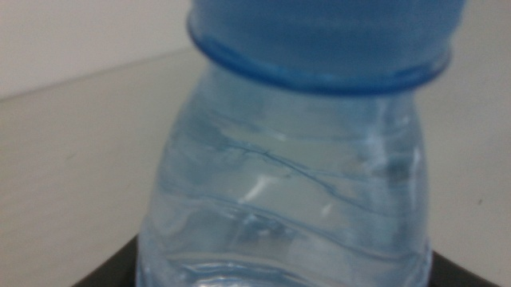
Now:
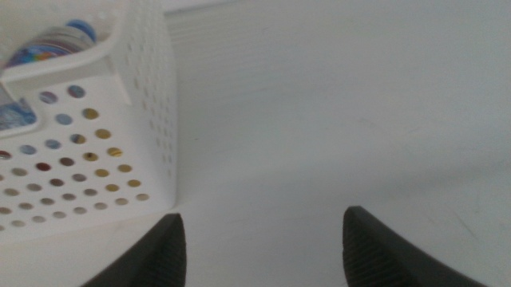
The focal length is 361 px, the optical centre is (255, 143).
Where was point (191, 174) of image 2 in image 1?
out of view
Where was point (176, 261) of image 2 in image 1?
on the gripper
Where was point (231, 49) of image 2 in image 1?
[10, 206]
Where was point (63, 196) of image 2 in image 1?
out of view
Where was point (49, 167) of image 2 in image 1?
out of view
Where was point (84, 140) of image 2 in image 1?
out of view
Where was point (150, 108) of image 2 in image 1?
out of view
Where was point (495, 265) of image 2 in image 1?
out of view
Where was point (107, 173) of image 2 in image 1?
out of view
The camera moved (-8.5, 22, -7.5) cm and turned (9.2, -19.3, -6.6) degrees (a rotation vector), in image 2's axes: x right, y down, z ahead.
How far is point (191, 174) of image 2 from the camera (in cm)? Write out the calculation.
In image 1: out of view, so can't triangulate
Depth ≈ 30.9 cm
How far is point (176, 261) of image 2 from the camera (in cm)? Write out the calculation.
In image 1: it moves with the camera, so can't triangulate
Depth ≈ 10.5 cm
